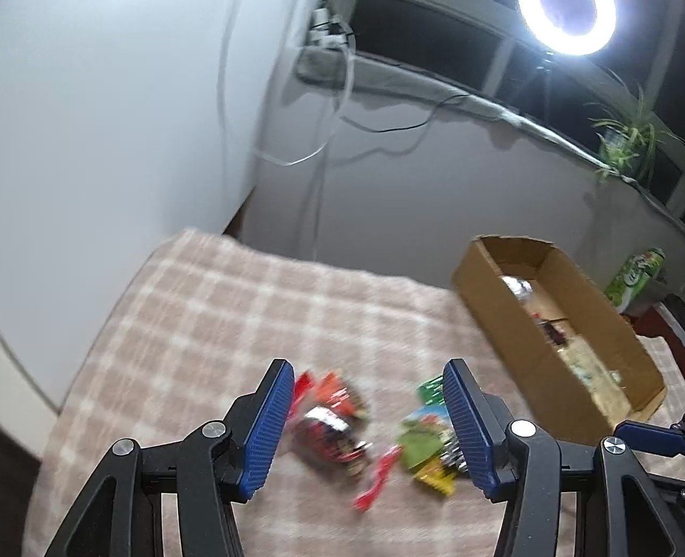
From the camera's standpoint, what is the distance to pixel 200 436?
7.3 centimetres

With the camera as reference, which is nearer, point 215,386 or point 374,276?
point 215,386

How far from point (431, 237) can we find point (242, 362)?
24.83 inches

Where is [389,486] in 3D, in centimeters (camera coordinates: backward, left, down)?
(-17.8, -2.8, 13.4)

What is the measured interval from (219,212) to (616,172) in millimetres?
882

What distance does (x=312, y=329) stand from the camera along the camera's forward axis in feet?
0.878

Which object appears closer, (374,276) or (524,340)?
(524,340)

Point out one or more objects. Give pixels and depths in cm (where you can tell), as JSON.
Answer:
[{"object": "checked cloth", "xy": [248, 311], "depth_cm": 26.5}, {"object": "green carton", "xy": [635, 274], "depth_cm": 71.6}, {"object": "cardboard box", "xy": [513, 332], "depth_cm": 26.8}, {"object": "green packet", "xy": [420, 441], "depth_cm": 19.4}, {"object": "red clear bag", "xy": [328, 433]}]

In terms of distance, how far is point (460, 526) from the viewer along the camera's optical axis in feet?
0.519

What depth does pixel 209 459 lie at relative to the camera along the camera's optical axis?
0.065 metres

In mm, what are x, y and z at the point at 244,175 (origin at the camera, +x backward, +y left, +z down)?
(-586, 191, -197)

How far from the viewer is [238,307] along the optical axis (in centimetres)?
26.5

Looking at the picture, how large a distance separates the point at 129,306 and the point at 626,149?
951 mm

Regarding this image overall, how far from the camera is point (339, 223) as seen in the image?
0.759 meters

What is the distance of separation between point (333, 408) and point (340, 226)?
1.990 feet

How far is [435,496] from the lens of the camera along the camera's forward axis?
6.92 inches

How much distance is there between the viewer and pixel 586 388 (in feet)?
0.625

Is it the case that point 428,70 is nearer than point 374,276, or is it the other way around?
point 374,276
